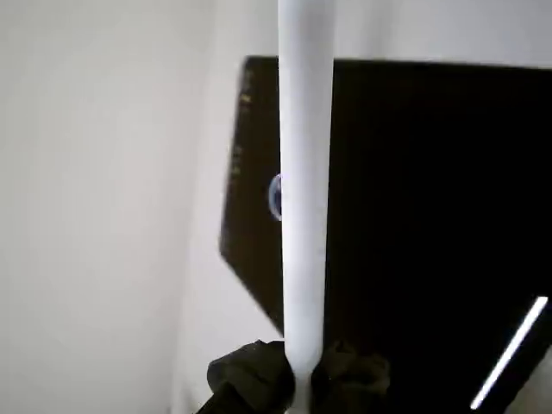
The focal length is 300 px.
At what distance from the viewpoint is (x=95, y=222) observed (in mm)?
401

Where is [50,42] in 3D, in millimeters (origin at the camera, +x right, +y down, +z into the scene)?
(-214, -195, 316)

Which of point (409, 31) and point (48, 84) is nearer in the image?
point (409, 31)

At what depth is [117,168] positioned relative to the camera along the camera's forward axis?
1.252 feet

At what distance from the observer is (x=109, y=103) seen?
1.141ft

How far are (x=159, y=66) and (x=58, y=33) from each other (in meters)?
0.105

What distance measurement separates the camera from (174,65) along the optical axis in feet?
1.154

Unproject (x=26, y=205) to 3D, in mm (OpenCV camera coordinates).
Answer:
(-276, -25, 368)

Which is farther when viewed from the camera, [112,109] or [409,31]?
[112,109]

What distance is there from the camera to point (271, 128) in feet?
0.822

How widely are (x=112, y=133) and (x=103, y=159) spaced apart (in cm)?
3.6

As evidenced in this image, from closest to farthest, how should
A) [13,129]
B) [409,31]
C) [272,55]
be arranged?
[409,31], [272,55], [13,129]

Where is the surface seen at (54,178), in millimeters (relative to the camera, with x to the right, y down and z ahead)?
(-239, -58, 365)

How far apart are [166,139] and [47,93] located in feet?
0.437

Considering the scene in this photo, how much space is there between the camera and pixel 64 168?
1.193ft

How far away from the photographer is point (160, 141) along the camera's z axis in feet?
1.261

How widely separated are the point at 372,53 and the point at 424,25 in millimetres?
31

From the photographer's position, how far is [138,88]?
1.146 feet

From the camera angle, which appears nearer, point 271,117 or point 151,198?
point 271,117

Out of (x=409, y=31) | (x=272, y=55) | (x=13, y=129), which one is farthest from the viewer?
(x=13, y=129)

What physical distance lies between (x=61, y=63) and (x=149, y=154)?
12.8 centimetres

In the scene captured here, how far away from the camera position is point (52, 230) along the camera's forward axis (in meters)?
0.388

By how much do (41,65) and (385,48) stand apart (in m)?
0.349
